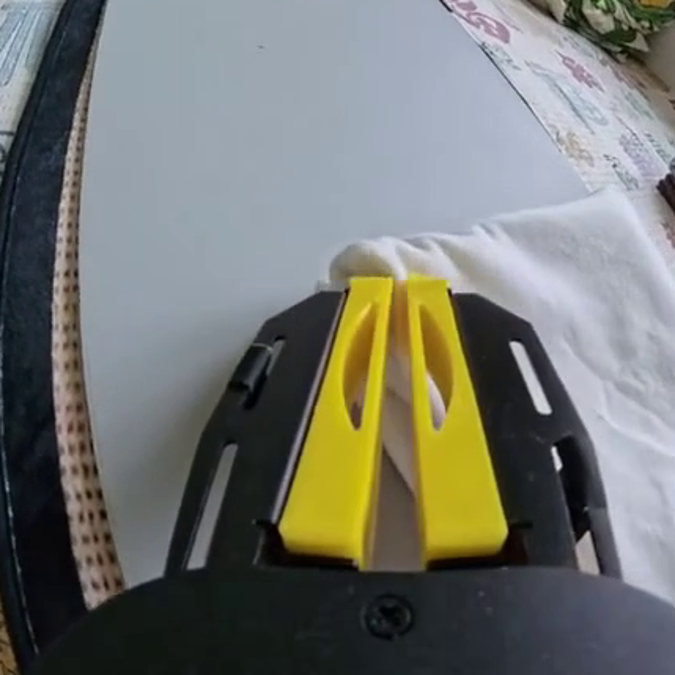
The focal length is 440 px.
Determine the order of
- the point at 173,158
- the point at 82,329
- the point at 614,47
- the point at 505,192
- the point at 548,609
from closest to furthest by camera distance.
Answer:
the point at 548,609
the point at 82,329
the point at 173,158
the point at 505,192
the point at 614,47

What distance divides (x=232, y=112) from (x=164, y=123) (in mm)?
62

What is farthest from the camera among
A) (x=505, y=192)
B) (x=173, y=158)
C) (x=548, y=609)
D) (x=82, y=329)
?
(x=505, y=192)

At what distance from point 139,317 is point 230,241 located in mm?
82

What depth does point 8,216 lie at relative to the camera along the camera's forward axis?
0.251 metres

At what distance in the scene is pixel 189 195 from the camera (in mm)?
299

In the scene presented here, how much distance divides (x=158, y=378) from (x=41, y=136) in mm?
223

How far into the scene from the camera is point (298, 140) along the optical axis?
0.361m

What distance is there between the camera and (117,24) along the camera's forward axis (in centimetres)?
35.6

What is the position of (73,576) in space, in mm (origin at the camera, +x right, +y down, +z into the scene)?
(-134, 122, 187)

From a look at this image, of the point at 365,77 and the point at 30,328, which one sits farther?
the point at 365,77

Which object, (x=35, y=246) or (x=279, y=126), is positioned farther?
(x=279, y=126)

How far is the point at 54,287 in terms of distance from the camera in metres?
0.246

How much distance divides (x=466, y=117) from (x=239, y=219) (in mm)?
338

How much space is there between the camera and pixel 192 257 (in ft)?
0.909

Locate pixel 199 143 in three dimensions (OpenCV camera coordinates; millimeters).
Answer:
(-114, -149, 323)

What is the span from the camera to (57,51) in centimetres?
32.2

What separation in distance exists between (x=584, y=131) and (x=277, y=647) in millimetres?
849

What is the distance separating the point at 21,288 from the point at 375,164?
0.986 ft

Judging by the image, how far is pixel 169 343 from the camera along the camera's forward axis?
0.246 m

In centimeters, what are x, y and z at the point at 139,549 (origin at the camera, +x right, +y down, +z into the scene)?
(-9.6, 10.3, 19.3)

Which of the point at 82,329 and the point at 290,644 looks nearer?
the point at 290,644

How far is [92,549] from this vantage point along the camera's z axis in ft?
0.644
